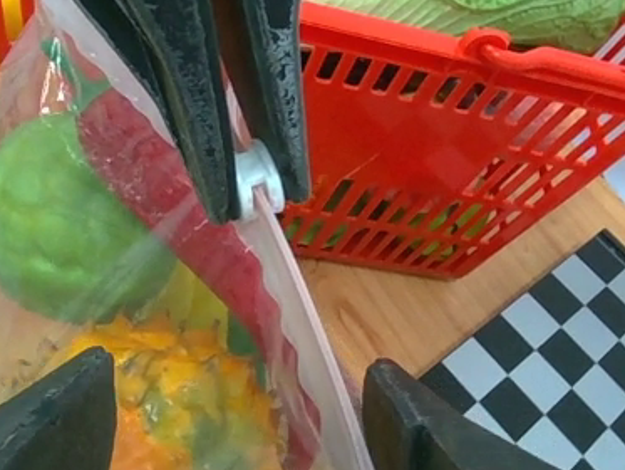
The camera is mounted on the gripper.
<question>distance camera the point at (538, 385)
Measure in inches. Number only.</question>
<answer>19.9</answer>
<question>Check if the point at (392, 344) is closer to camera than the point at (59, 173).</question>
<answer>no</answer>
<question>Depth order question: does the point at (77, 274) come after the point at (441, 172) going away from the camera?</question>
<answer>no</answer>
<question>Estimate how far from the lens the point at (54, 37) is. Measure in inches. Number only.</question>
<answer>7.8</answer>
<question>Give the depth of the point at (614, 388) relative to the camera. Measure in inches. Number only.</question>
<answer>20.7</answer>
